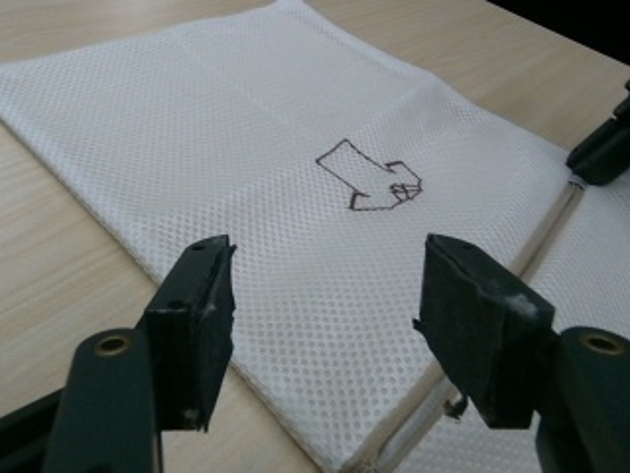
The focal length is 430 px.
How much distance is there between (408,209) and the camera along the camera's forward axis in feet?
0.849

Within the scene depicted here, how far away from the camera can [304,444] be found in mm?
159

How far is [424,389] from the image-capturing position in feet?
0.608

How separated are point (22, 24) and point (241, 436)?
0.333 metres

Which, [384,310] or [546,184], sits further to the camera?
[546,184]

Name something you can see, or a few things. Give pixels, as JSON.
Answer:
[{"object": "mesh", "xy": [333, 326]}]

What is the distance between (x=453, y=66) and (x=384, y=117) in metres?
0.147

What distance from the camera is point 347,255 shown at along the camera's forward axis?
8.85 inches

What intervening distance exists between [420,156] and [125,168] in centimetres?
19.0

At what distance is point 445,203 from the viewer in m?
0.269

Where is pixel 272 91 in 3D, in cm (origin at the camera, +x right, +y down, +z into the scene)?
(-3.2, -10.7, 31.4)

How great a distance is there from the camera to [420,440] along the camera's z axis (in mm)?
170

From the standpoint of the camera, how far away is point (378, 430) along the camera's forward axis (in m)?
0.169

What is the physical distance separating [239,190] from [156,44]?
0.558 feet

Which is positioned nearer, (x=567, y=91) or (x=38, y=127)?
(x=38, y=127)

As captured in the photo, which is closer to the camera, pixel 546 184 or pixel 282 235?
pixel 282 235

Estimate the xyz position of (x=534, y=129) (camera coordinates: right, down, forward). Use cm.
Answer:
(18.2, -8.9, 36.4)

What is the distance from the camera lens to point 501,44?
48.7 centimetres
